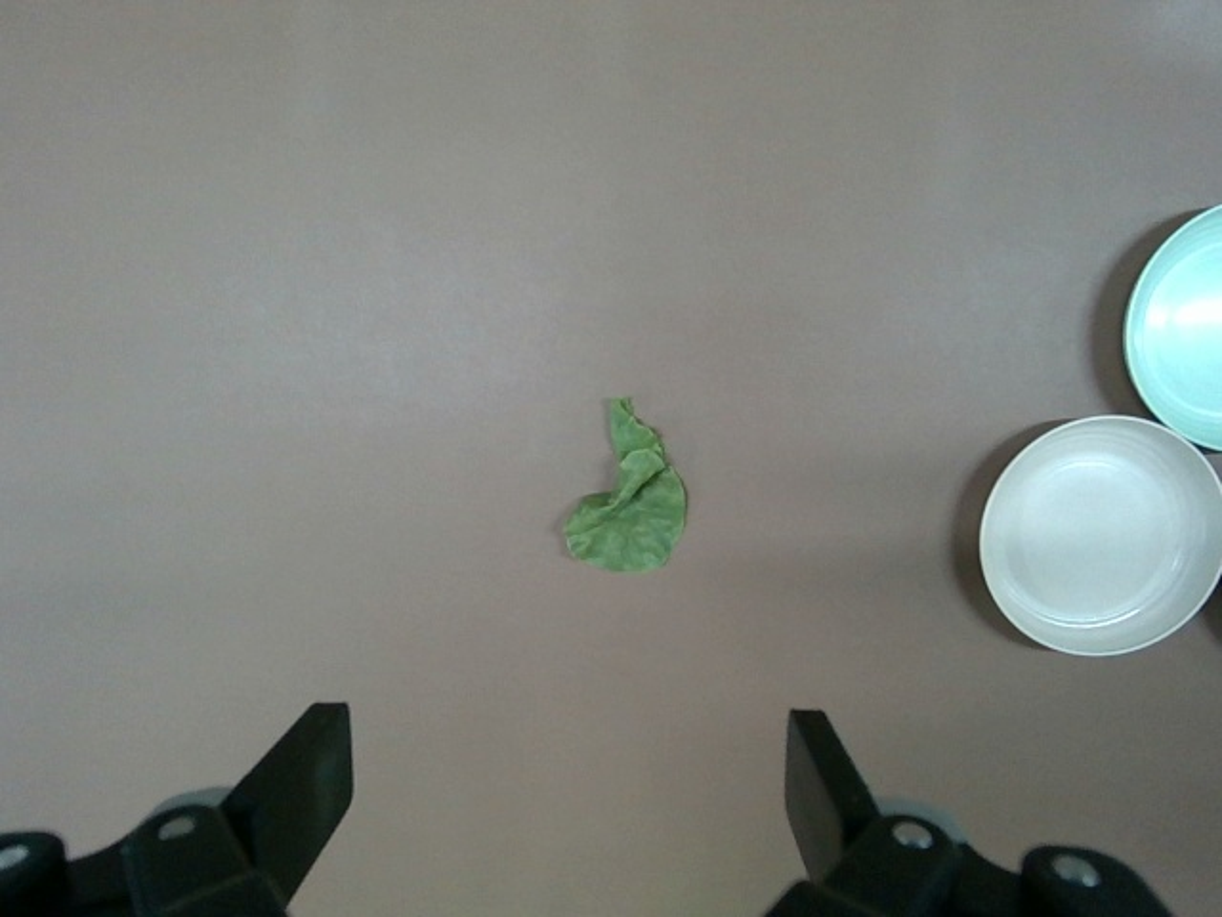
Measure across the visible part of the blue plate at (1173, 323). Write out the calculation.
Real size ≈ 15.1 cm
Edge pixels: (1173, 234), (1173, 428)
Size in the image = 428 − 234 = 194 px
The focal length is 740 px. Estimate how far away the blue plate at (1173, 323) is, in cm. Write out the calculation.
Distance = focal length × real size / size in the image = 740 × 15.1 / 194 = 57.6 cm
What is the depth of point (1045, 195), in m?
0.589
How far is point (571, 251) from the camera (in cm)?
61.0
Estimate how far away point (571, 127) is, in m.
0.599
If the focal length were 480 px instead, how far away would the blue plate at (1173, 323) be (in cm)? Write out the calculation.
Distance = focal length × real size / size in the image = 480 × 15.1 / 194 = 37.4 cm
